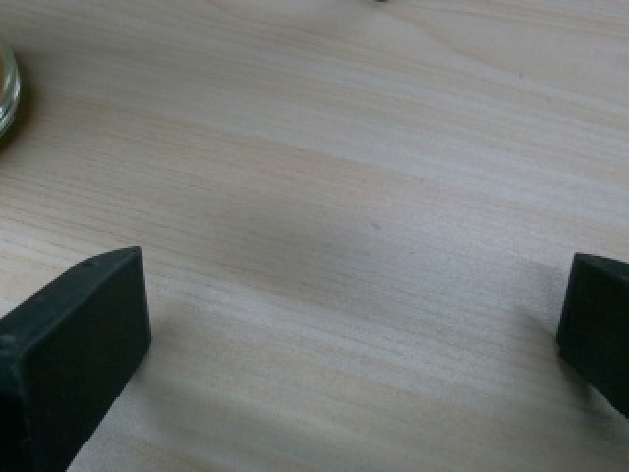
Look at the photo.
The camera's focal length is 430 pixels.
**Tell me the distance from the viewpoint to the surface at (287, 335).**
12.3 centimeters

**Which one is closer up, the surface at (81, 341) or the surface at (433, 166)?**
the surface at (81, 341)

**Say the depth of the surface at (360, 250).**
13.5 centimeters

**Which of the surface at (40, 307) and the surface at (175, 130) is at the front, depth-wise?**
the surface at (40, 307)

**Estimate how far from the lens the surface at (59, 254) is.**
13.4 centimeters

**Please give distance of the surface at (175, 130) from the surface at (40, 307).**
10.5 centimeters

